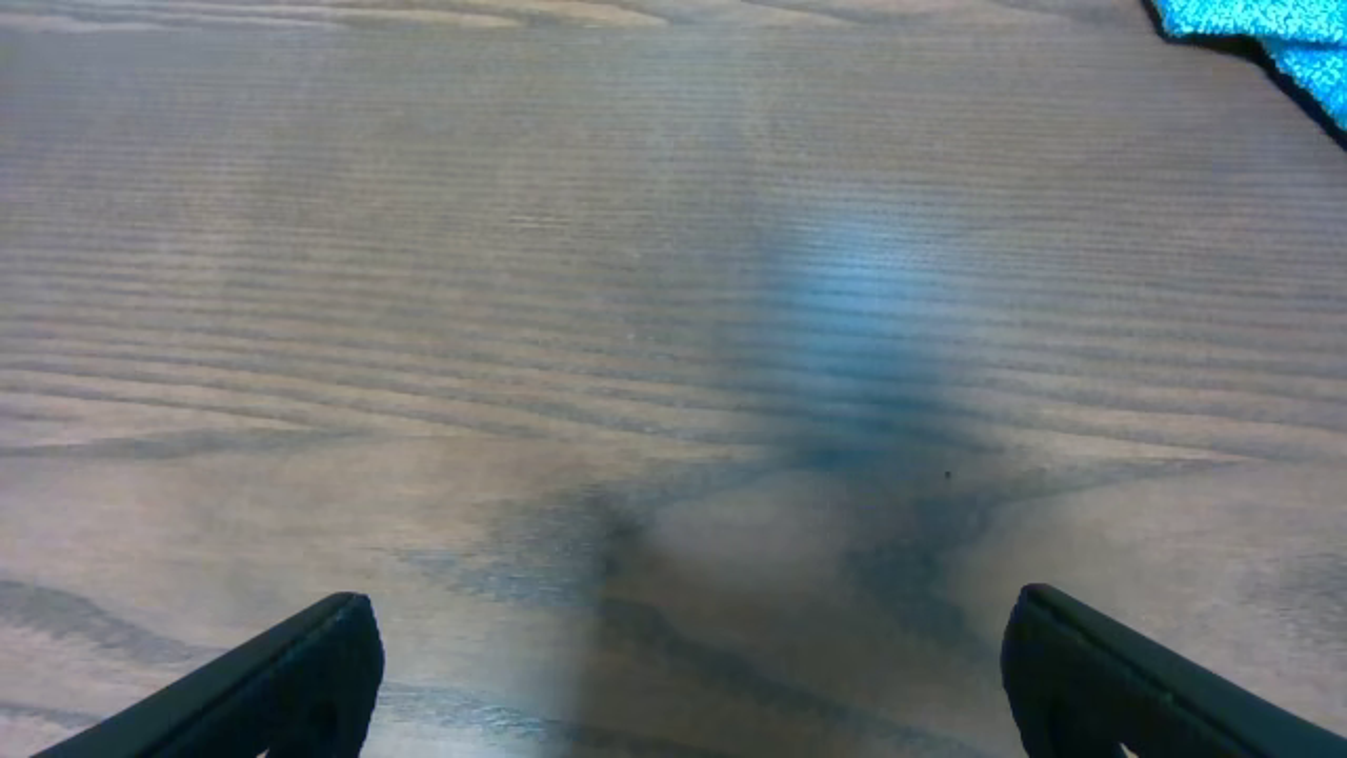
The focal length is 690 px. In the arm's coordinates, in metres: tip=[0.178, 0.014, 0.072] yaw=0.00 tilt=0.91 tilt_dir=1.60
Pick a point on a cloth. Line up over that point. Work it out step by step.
Cloth: pixel (1308, 62)
Going straight down, the gripper lands at: (687, 664)
Error right in the picture: about 0.220 m
Error up in the picture: about 0.196 m
Picture right, in the arm's axes = (cos(yaw), sin(yaw)) = (cos(0.00), sin(0.00)) = (1.000, 0.000)
Picture up, in the arm's axes = (-sin(yaw), cos(yaw)) = (0.000, 1.000)
Move = error right * picture right + error up * picture up = 0.220 * (1.000, 0.000) + 0.196 * (0.000, 1.000) = (0.220, 0.196) m
Goal = tip + move = (0.178, 0.014) + (0.220, 0.196) = (0.398, 0.210) m
Length of the move = sqrt(0.220^2 + 0.196^2) = 0.295 m
Already lined up (within 0.02 m)? 0.295 >= 0.02, so no
